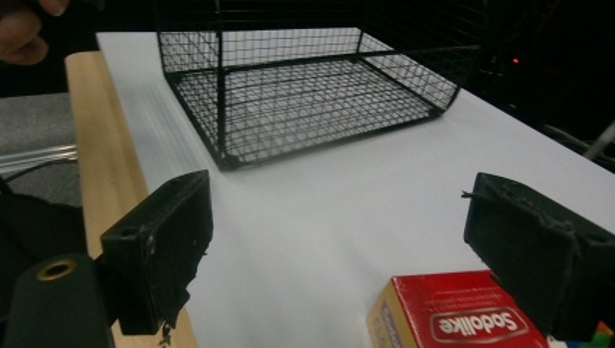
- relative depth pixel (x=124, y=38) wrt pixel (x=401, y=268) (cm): 23.0
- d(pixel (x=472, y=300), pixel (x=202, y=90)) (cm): 34.2
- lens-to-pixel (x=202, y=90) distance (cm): 37.6
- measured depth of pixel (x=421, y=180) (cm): 32.3
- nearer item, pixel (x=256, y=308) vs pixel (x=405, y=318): pixel (x=405, y=318)
